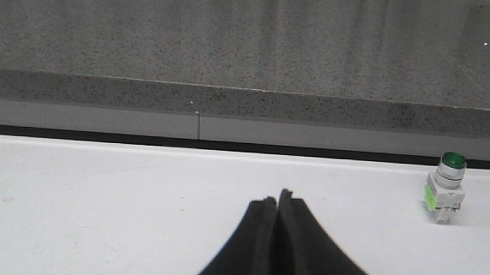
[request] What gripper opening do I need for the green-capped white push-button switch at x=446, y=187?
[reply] About 4.0 centimetres.
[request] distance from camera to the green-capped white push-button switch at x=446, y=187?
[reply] About 45.6 centimetres.
